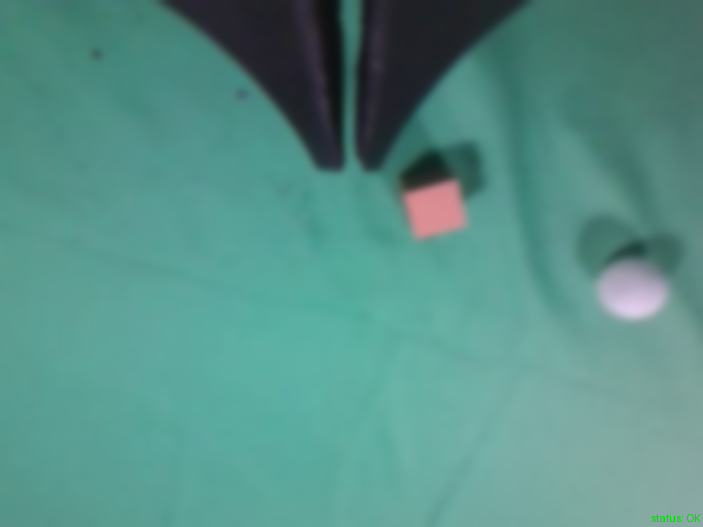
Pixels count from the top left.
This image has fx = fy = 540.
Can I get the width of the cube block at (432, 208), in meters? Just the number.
0.033

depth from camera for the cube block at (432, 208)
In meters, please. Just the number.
0.311

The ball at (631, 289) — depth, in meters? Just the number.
0.335

